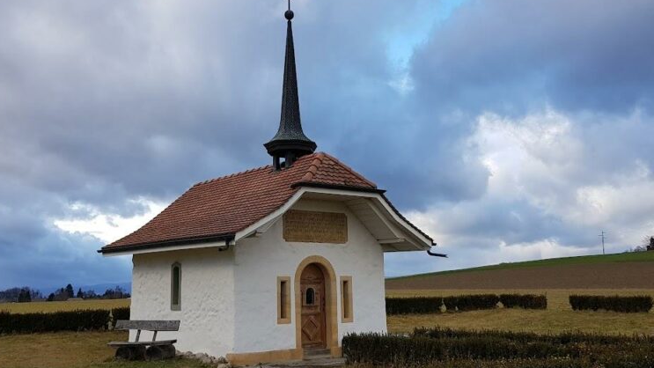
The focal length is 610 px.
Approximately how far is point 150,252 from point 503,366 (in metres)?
12.2

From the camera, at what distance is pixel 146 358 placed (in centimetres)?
1640

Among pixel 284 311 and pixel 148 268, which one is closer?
pixel 284 311

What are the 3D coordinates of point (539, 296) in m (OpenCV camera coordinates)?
(12.26, 6.50, 35.55)

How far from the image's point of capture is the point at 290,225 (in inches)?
640

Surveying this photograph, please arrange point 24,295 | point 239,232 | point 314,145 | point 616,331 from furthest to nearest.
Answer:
point 24,295, point 616,331, point 314,145, point 239,232

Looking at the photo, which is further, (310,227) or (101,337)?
(101,337)

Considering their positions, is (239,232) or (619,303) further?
(619,303)

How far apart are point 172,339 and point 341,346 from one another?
4.80 metres

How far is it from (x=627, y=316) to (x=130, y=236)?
23058 millimetres

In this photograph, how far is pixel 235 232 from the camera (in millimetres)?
14210

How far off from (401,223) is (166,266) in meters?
7.05

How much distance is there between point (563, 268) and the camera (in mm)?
69154

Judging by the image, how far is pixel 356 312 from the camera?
1741 cm

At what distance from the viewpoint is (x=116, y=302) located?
54.8 m

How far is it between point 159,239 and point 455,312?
22.5 meters

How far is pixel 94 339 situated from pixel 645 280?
149ft

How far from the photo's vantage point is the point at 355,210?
1773 centimetres

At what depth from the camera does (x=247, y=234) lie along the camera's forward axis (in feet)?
47.2

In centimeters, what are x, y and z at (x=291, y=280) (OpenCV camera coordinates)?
(-93, 254, 1609)

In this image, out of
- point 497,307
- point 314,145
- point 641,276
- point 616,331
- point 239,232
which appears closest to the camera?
point 239,232

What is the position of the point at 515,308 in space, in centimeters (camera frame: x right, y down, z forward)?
(1104, 731, 3603)

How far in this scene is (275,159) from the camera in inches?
736
